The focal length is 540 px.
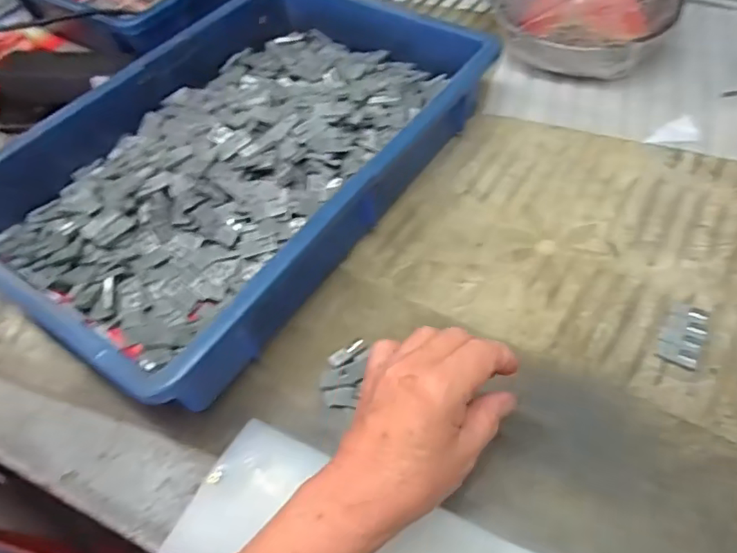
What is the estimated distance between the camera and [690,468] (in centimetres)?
33.7

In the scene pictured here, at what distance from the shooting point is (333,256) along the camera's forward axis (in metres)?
0.450

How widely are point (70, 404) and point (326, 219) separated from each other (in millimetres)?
240

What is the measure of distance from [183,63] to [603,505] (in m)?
0.565

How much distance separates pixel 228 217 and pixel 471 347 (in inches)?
10.37

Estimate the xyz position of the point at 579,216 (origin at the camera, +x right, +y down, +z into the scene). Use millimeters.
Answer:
(194, -56, 474)

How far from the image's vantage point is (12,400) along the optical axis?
0.453 metres

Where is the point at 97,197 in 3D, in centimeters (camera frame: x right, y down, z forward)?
(-22.6, -6.8, 48.1)

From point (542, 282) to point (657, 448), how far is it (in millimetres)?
151

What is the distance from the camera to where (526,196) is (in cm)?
49.8

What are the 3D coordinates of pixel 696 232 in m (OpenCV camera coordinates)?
(0.289, -0.039, 0.447)

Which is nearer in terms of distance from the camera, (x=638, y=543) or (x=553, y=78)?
(x=638, y=543)

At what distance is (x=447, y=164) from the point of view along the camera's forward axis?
0.538m

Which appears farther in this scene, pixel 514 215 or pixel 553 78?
pixel 553 78

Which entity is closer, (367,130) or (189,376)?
(189,376)

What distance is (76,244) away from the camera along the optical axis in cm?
48.0

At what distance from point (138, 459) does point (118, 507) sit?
31mm

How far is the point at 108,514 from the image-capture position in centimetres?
38.3

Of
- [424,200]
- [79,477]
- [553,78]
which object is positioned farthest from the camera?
[553,78]

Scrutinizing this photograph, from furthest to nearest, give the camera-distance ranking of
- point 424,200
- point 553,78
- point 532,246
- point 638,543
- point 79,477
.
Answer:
point 553,78, point 424,200, point 532,246, point 79,477, point 638,543

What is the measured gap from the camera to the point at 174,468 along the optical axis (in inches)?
15.56

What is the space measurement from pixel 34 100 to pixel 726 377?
2.545 ft

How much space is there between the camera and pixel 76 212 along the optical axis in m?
0.482
